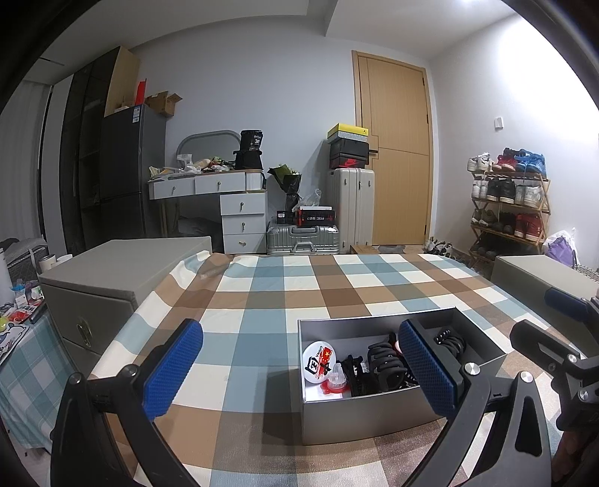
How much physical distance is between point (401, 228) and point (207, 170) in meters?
1.970

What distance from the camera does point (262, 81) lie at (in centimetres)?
171.3

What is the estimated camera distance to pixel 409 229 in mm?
2312

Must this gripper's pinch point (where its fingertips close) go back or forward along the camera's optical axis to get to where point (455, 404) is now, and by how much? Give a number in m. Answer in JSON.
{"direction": "back", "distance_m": 0.081}

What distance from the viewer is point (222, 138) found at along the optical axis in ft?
5.900

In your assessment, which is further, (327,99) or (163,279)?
(327,99)

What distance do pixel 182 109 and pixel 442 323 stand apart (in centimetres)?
250.2

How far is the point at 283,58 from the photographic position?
1648 millimetres

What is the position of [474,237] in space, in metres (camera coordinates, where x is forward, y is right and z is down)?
(1.661, 1.584, -0.169)

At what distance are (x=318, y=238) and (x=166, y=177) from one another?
1263mm

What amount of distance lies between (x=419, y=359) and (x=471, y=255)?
1.900 m

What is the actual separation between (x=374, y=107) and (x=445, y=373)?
2.486m

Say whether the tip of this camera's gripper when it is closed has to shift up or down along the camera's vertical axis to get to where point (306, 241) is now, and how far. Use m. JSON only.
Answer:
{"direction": "up", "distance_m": 0.133}

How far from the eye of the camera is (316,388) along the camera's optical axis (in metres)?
0.197

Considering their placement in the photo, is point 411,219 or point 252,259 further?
point 411,219

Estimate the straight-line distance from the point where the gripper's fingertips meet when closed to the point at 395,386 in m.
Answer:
0.120

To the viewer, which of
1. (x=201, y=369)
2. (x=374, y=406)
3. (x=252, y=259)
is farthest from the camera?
(x=252, y=259)

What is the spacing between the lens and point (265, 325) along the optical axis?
305 millimetres

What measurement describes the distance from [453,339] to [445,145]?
99.99 inches

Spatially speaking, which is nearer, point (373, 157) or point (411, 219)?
point (373, 157)

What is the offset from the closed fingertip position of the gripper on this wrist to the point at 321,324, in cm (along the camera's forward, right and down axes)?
(7.9, 2.0, 3.0)

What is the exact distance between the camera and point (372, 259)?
1.877 ft

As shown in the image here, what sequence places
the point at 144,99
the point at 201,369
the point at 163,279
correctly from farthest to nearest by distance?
the point at 144,99 → the point at 163,279 → the point at 201,369

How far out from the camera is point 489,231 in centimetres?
121.2

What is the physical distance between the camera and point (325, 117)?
1.886m

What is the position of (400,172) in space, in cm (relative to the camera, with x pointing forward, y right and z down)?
(211.4, 103.0, -86.3)

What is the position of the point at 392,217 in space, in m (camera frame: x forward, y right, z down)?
(2.258, 0.970, -0.401)
